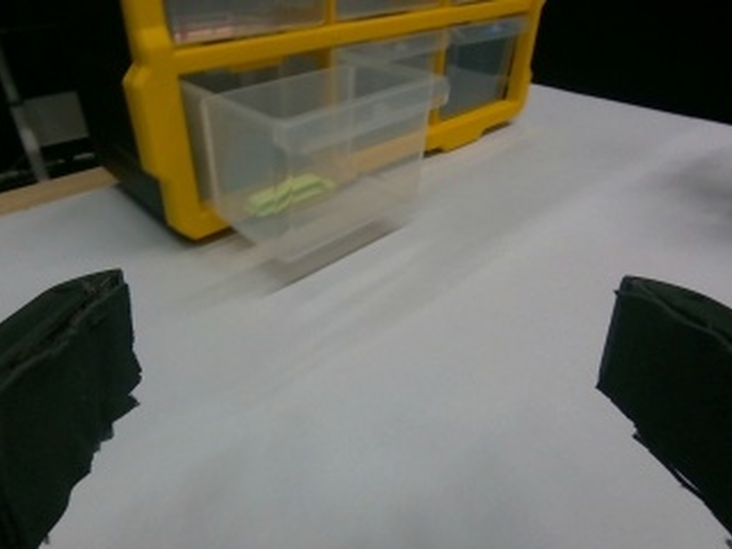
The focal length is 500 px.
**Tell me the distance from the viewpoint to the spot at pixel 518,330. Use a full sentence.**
The distance from the camera to the spot at pixel 518,330 is 10.6 inches.

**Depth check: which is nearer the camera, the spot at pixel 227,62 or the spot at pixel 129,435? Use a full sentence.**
Of the spot at pixel 227,62 and the spot at pixel 129,435, the lower depth value goes to the spot at pixel 129,435.

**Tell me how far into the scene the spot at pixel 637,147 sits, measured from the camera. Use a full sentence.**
The z-distance from the camera to the spot at pixel 637,147 is 19.1 inches.

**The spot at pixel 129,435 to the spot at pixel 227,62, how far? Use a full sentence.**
The spot at pixel 129,435 and the spot at pixel 227,62 sit about 8.3 inches from each other.

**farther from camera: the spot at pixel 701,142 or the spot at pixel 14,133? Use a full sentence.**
Of the spot at pixel 701,142 and the spot at pixel 14,133, the one with the larger depth is the spot at pixel 14,133.

